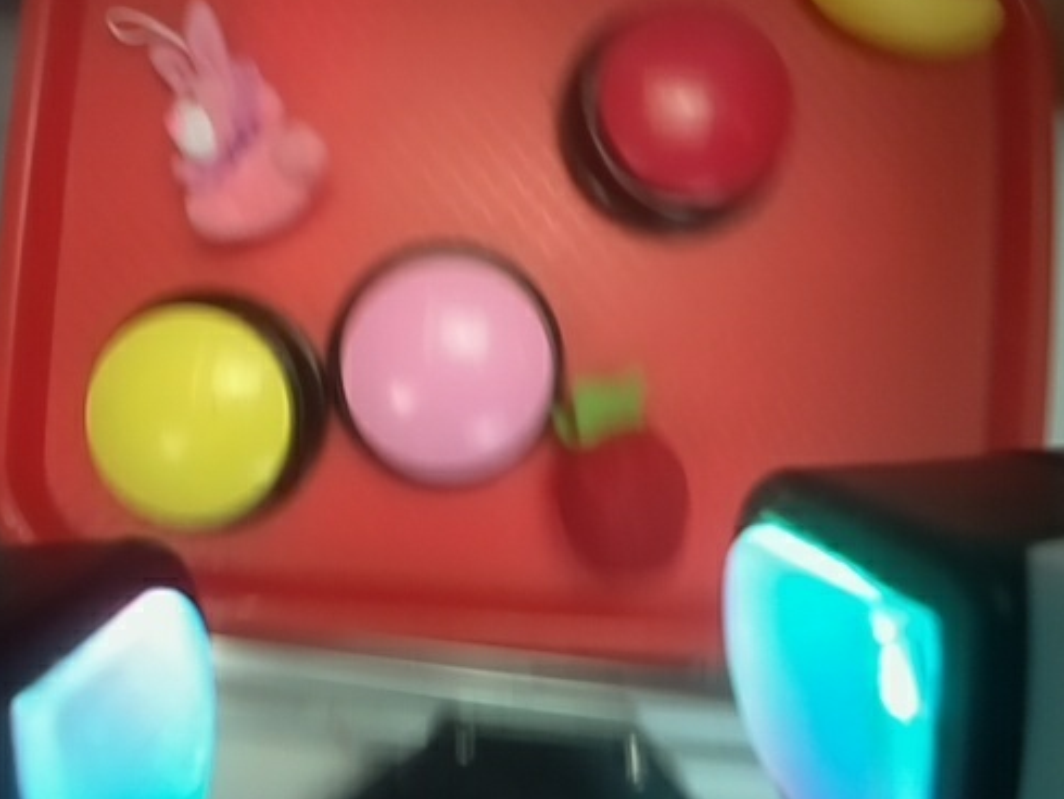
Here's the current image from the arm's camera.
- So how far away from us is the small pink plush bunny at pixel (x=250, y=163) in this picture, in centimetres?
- About 24.4cm from the camera.
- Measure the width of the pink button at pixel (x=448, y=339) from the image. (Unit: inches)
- Probably around 2.9in.
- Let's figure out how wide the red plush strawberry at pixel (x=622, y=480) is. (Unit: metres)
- Approximately 0.045m.
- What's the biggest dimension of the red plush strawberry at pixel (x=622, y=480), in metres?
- I'd put the red plush strawberry at pixel (x=622, y=480) at 0.070m.
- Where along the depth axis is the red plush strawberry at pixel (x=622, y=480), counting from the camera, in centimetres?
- Depth: 24.5cm.
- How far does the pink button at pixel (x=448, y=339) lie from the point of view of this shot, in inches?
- Close to 9.5in.
